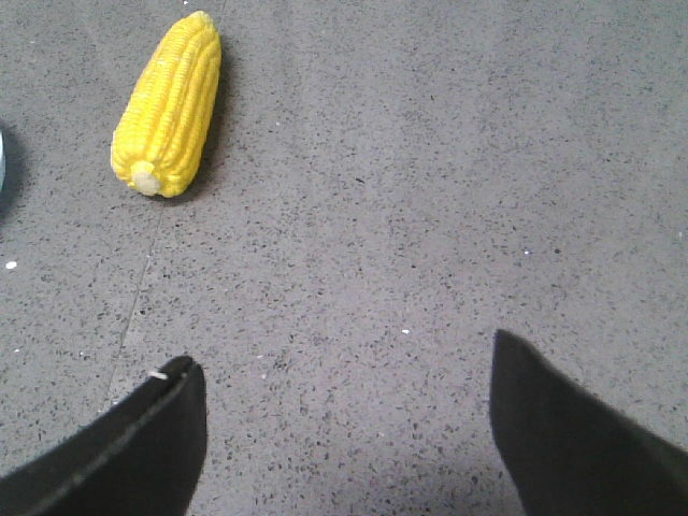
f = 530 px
1. Must the end effector translate rightward to align with the corn? Answer in JSON.
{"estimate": false}
2. What's the camera's distance to the corn (inches)? Answer in JSON.
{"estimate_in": 12.1}
3. on the wrist cam picture how far up or down is the corn from where the fingers aim
In inches, please. Answer in JSON. Positive means up.
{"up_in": 0.8}
